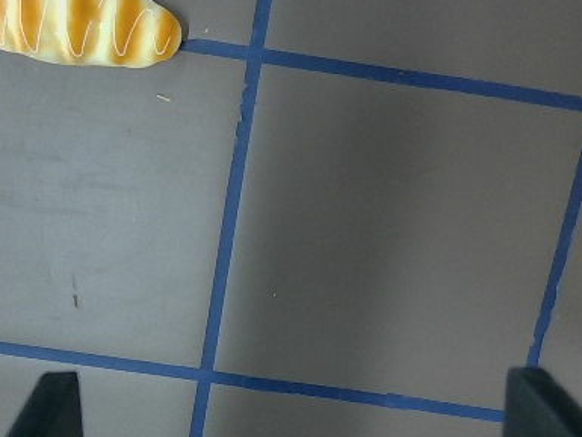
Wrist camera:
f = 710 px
What depth does the camera see pixel x=328, y=73 at? -> around 46.6 centimeters
What distance separates pixel x=328, y=73 from pixel x=492, y=136? -> around 11.8 centimeters
what depth is pixel x=492, y=136 at -> around 48.3 centimeters
Pixel x=389, y=71 — depth? -> around 46.8 centimeters
Does the camera see pixel x=356, y=327 at a greater distance than pixel x=3, y=2? Answer yes or no. -> yes
Roughly how far is pixel x=356, y=327 from pixel x=225, y=154 in the actual scene? -> around 15.4 centimeters
